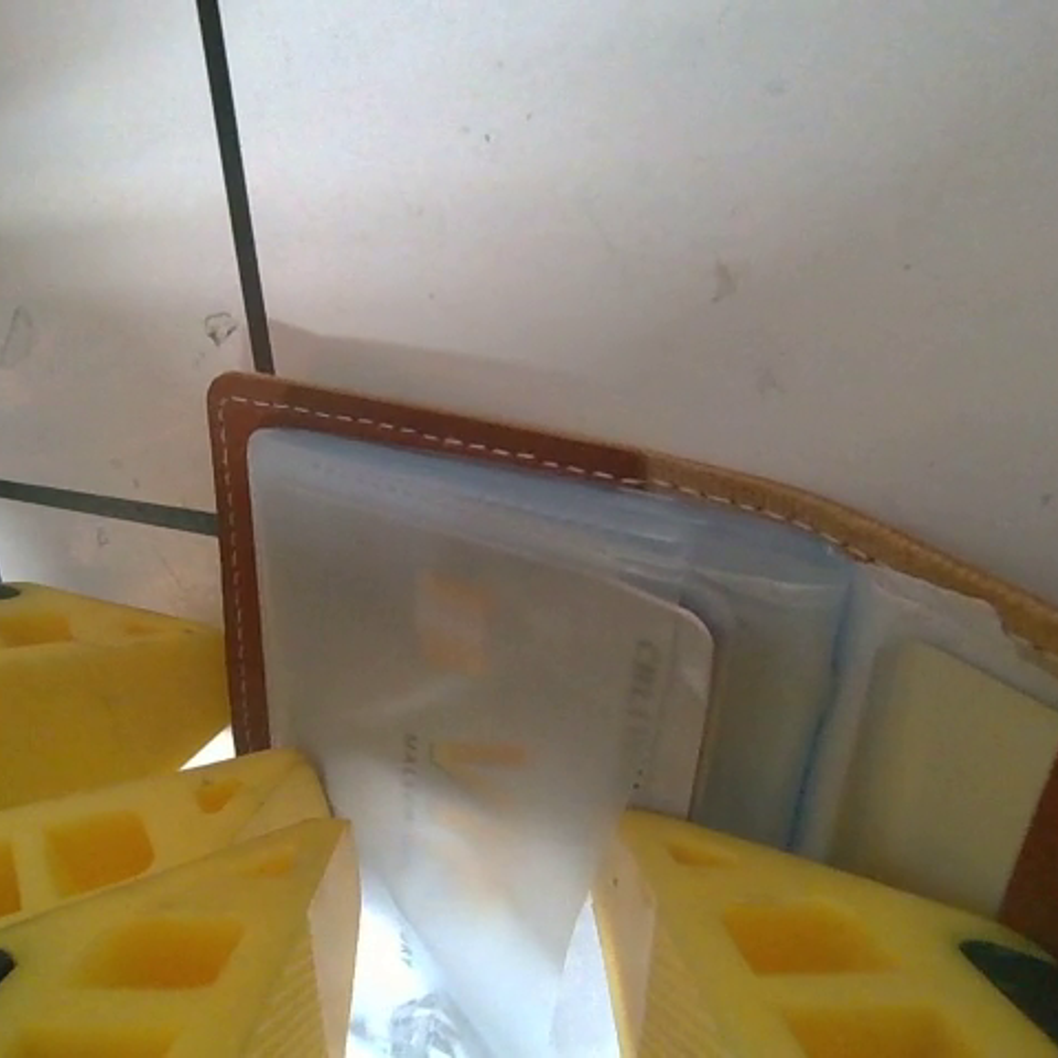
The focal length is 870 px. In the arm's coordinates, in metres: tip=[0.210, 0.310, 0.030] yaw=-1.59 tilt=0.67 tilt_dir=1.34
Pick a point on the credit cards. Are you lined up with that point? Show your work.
Credit cards: pixel (516, 664)
Going straight down, the gripper lands at: (516, 826)
Offset right in the picture: about 0.001 m
Offset up in the picture: about 0.021 m
Picture right, in the arm's axes = (cos(yaw), sin(yaw)) = (cos(-1.59), sin(-1.59)) = (-0.019, -1.000)
Picture up, in the arm's axes = (-sin(yaw), cos(yaw)) = (1.000, -0.019)
Move = offset right * picture right + offset up * picture up = 0.001 * (-0.019, -1.000) + 0.021 * (1.000, -0.019) = (0.021, -0.001) m
New position = tip + move = (0.210, 0.310) + (0.021, -0.001) = (0.231, 0.309) m
Distance to move = sqrt(0.021^2 + (-0.001)^2) = 0.021 m
Lined up (within 0.02 m)? 0.021 >= 0.02, so no
